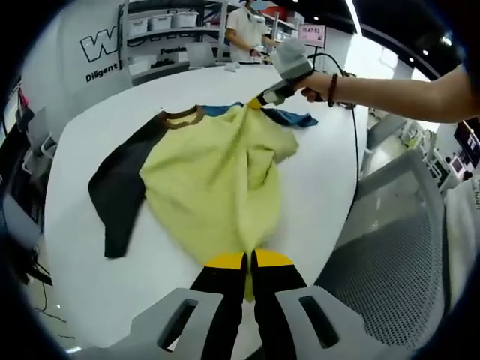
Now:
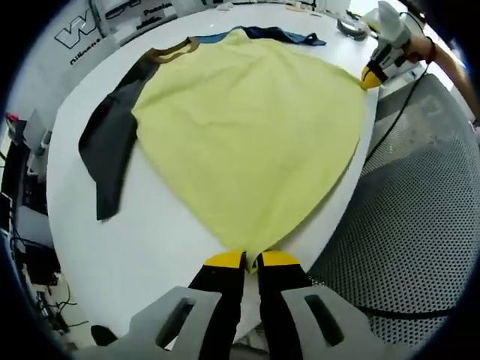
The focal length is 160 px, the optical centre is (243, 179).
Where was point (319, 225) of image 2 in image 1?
hidden
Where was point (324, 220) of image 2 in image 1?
hidden
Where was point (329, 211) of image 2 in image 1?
hidden
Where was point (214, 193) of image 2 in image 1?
hidden
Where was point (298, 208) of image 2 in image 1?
hidden
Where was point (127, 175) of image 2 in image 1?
[134, 231]
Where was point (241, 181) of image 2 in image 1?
hidden
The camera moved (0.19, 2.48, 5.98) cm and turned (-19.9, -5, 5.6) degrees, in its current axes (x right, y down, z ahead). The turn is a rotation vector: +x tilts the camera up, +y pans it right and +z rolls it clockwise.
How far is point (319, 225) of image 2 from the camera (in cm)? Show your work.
In image 1: hidden, so can't triangulate
Depth by eye: about 13.2 cm
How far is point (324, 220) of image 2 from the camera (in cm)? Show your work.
In image 1: hidden, so can't triangulate
Depth by eye: about 13.3 cm
